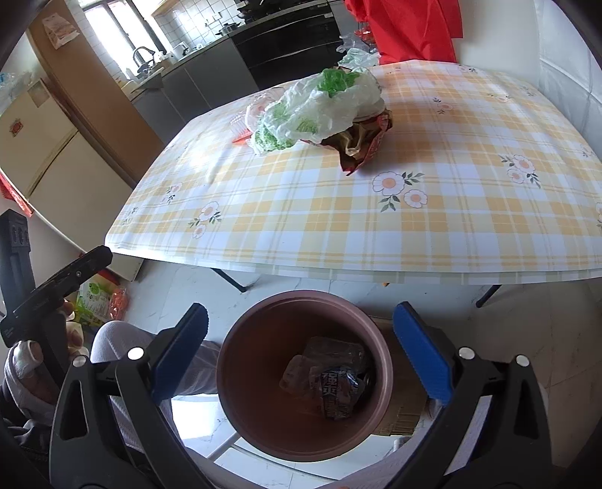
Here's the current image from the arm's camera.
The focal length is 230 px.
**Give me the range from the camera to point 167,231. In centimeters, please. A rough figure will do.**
Close to 37 cm.

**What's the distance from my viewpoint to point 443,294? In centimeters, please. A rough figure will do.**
Depth: 59 cm.

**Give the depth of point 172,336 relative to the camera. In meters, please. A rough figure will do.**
Around 0.08 m.

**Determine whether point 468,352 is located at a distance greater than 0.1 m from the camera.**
no

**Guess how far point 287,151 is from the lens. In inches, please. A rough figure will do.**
14 in, roughly.

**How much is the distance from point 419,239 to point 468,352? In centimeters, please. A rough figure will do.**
Straight line: 16 cm.

